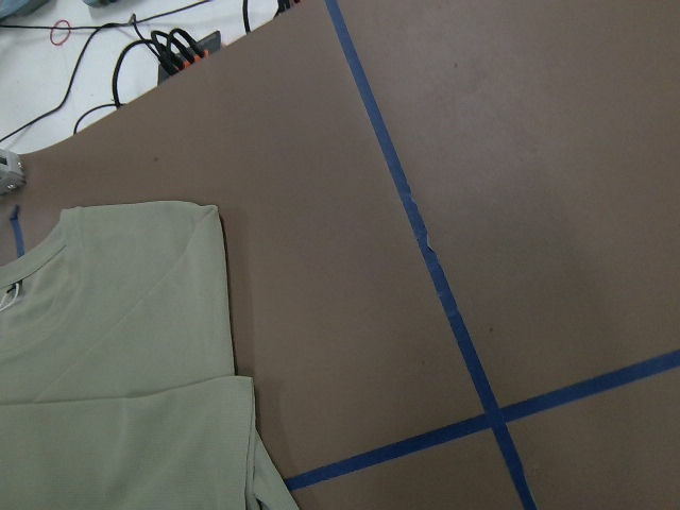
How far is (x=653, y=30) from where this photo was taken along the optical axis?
357 mm

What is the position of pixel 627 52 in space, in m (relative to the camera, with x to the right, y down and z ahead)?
(0.210, -0.148, 0.360)

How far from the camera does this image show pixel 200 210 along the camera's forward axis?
17.76 inches

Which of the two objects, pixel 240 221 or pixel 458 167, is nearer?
pixel 458 167

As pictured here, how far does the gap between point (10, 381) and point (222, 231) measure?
274mm

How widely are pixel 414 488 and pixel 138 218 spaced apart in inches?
13.59

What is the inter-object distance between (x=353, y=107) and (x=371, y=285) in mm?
157

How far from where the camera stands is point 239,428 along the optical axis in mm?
391

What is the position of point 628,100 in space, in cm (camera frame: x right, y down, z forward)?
(20.7, -11.0, 35.4)

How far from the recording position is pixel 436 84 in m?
0.405

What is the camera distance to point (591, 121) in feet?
1.179

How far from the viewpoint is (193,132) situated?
478 millimetres

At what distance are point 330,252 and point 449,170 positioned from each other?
0.116m

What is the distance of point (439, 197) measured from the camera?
0.385 m

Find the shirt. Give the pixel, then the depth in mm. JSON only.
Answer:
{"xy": [106, 351], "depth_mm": 458}

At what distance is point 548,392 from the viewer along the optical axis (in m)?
0.334

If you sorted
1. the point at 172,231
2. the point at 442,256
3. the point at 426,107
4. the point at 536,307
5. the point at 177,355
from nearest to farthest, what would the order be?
1. the point at 536,307
2. the point at 442,256
3. the point at 426,107
4. the point at 177,355
5. the point at 172,231

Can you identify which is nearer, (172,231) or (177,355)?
(177,355)
